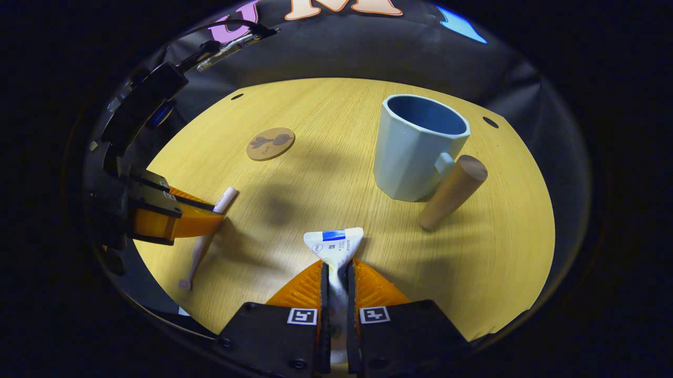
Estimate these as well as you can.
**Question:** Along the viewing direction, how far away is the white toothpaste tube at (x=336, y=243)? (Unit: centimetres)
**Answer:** around 12.9 centimetres

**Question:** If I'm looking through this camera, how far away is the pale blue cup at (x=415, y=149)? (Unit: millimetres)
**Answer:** around 114 millimetres

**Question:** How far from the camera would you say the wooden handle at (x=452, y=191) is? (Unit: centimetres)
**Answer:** around 9.6 centimetres

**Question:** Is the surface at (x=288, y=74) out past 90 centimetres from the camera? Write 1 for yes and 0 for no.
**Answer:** 0

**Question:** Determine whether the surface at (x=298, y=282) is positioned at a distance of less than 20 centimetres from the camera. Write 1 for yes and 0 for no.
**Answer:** 1

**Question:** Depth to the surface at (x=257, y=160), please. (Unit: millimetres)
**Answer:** around 242 millimetres

